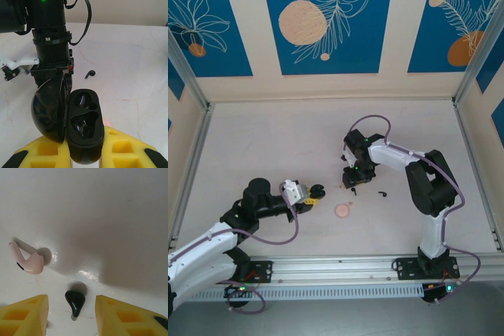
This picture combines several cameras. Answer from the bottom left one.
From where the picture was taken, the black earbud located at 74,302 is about 11 cm away.
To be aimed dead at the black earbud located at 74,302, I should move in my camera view down.
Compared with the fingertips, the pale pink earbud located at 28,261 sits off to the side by 3 cm left.
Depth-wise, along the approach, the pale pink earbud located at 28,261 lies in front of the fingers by 2 cm.
